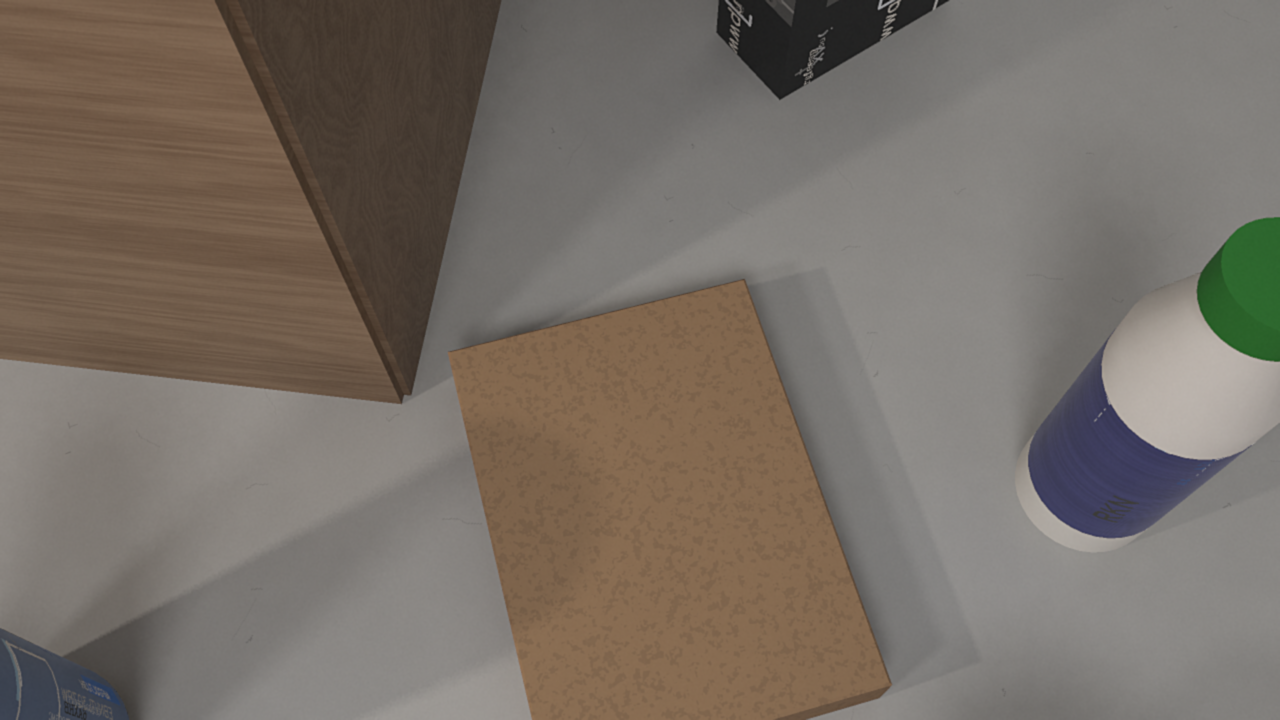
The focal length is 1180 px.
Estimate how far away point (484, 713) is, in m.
0.35
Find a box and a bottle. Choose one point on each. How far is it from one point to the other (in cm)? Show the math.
Box: pixel (662, 520), depth ~ 35.5 cm
Bottle: pixel (1162, 401), depth ~ 28.8 cm
Difference in the image plane ~ 12.7 cm
Depth difference = 35.5 - 28.8 = 6.7 cm
Total distance = sqrt(difference in the image plane**2 + depth difference**2) = sqrt(12.7**2 + 6.7**2) = 14.4 cm
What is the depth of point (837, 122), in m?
0.45
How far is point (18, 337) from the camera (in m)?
0.39
